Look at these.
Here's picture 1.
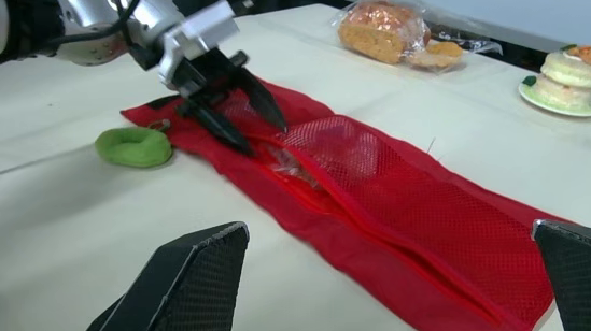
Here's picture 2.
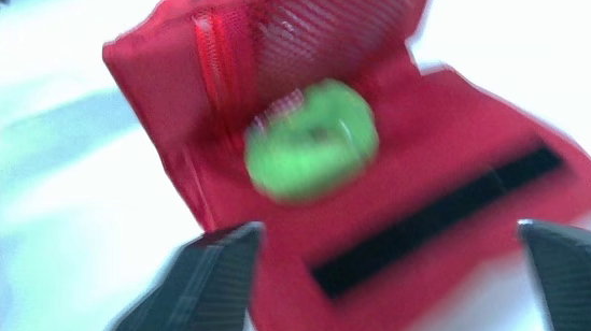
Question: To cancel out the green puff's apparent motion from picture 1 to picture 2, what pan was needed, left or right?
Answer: right

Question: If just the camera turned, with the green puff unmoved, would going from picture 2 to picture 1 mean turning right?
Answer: yes

